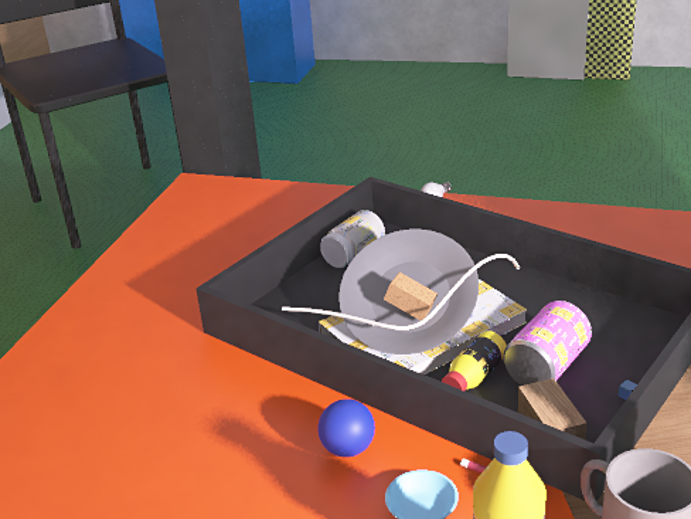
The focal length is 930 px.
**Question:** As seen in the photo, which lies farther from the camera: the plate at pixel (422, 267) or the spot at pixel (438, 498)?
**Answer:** Probably the plate at pixel (422, 267).

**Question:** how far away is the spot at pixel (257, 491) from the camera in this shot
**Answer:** Depth: 106.8cm.

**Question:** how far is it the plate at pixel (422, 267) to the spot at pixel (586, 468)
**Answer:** It's about 42.8cm.

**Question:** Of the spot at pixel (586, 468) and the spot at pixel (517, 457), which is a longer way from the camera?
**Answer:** I'd go with the spot at pixel (586, 468).

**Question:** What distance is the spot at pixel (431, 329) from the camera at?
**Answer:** Looks like 124.4cm.

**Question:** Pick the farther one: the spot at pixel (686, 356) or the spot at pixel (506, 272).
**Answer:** The spot at pixel (506, 272) sits farther back.

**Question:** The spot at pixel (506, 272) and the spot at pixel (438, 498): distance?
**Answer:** ~47.4cm

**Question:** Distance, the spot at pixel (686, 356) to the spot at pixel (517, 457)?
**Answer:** Looks like 45.4cm.

